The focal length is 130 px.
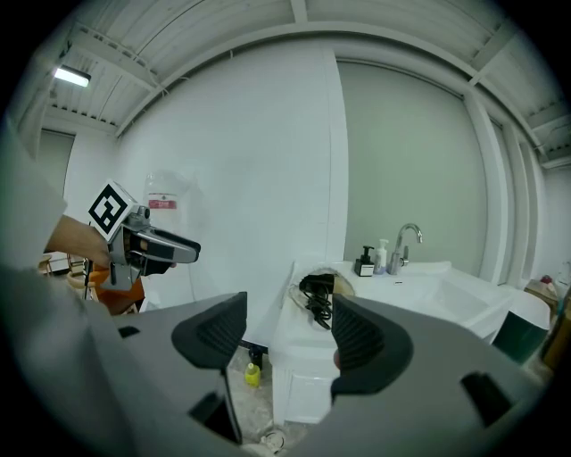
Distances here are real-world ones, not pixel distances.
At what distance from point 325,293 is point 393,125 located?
1194 millimetres

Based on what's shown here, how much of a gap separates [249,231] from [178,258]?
24.06 inches

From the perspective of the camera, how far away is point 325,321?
0.299 meters

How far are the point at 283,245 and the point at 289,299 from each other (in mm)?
384

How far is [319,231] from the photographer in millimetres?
692

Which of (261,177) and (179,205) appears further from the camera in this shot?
(179,205)

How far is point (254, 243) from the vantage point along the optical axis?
0.779m

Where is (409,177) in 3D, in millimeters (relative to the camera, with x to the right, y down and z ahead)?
(823, -344, 693)

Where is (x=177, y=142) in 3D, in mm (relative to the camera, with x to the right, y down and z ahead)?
(-1017, -792, 909)

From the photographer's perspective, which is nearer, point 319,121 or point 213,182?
point 319,121

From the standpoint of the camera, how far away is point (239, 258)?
81.1cm

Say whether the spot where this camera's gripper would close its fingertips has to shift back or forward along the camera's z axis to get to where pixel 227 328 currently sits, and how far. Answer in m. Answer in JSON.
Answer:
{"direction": "back", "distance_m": 0.042}

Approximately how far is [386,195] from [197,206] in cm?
129.5

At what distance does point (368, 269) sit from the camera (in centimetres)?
55.4

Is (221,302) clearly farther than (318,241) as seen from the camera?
No

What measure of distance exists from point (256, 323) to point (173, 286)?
26.20 inches

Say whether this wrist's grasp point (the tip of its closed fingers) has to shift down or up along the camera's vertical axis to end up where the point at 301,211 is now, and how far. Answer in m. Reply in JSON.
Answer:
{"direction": "up", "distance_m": 0.138}

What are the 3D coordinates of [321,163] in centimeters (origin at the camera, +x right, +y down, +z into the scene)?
(18.4, -34.4, 67.0)

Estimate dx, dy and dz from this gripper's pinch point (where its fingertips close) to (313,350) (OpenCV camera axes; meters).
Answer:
(0.058, 0.183, 0.098)

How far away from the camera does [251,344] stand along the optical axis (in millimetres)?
858

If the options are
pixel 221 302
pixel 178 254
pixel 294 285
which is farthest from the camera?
pixel 294 285

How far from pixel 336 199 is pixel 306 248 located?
0.304 metres

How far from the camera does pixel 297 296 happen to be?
15.26 inches

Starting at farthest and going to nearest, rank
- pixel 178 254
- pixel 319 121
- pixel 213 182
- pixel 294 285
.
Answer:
pixel 213 182, pixel 319 121, pixel 294 285, pixel 178 254

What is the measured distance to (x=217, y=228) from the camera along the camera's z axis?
2.740 ft

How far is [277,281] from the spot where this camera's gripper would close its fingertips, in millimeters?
710

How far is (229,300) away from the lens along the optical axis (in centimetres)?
7.8
